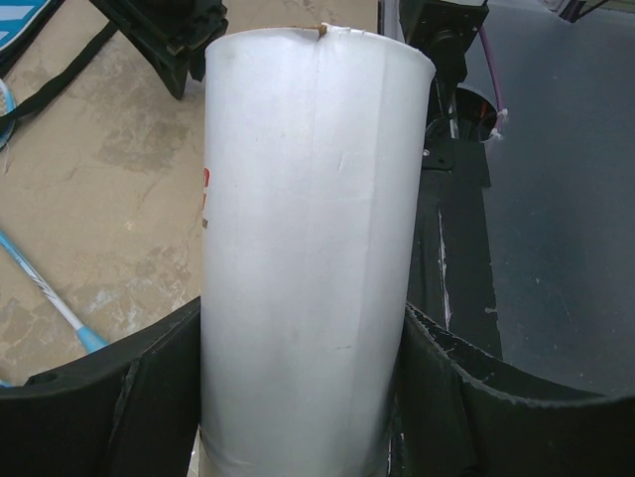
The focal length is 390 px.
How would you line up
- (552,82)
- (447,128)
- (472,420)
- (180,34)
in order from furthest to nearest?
(552,82) > (447,128) > (180,34) > (472,420)

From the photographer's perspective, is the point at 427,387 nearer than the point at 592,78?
Yes

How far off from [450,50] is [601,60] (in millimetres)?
371

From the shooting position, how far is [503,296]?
0.37 metres

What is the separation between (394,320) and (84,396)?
0.231 feet

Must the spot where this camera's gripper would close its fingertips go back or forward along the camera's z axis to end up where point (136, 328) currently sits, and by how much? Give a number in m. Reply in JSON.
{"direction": "forward", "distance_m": 0.176}

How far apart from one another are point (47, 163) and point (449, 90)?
0.42 metres

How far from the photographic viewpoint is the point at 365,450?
0.10m

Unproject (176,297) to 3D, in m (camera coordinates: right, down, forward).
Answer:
(-0.131, 0.049, 0.341)

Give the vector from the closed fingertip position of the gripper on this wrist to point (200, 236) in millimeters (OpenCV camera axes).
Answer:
(-110, -30, 223)

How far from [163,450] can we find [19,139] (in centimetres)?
44.1

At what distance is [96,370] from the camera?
0.08 metres

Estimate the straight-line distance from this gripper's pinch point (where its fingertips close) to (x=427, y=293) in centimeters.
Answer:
24.1

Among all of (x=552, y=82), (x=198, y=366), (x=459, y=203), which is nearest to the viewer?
(x=198, y=366)

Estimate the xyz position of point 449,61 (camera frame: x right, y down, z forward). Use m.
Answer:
(0.121, -0.173, 0.368)

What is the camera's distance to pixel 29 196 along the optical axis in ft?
1.22

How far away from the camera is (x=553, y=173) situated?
1.475ft

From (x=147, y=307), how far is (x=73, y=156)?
190 millimetres

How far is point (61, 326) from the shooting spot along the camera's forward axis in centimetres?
31.8

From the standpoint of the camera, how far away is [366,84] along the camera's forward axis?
0.09 m

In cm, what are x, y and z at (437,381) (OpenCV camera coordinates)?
(2.5, 3.1, 8.6)

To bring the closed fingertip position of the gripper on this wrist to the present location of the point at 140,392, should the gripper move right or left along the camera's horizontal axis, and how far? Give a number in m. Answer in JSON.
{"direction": "left", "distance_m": 0.031}

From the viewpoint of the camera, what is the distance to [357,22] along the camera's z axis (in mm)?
561

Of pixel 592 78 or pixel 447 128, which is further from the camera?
pixel 592 78

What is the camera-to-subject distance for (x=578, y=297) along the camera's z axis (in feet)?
1.24

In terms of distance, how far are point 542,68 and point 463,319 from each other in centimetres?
41.1

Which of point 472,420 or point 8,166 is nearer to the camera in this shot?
point 472,420
